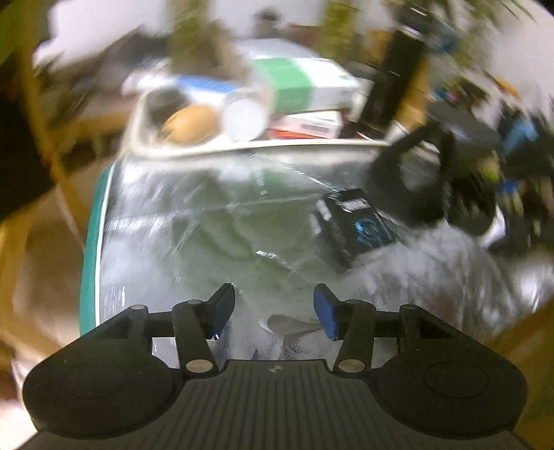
<question>Work out how much farther point (100, 133) lies from the camera than point (296, 324) does.</question>
<answer>~31.2 cm.</answer>
<question>For my depth test, please say which of point (249, 78) and point (427, 244) is the farther object.</question>
<answer>Point (249, 78).</answer>
<question>i need the depth for point (212, 173)</question>
<answer>~27.6 cm.</answer>
<question>Is point (434, 222) or point (284, 53) the nearer one?</question>
<answer>Point (434, 222).</answer>
<question>Estimate the real-world distance between point (296, 324) and point (100, 133).</question>
<answer>~63.4 cm.</answer>
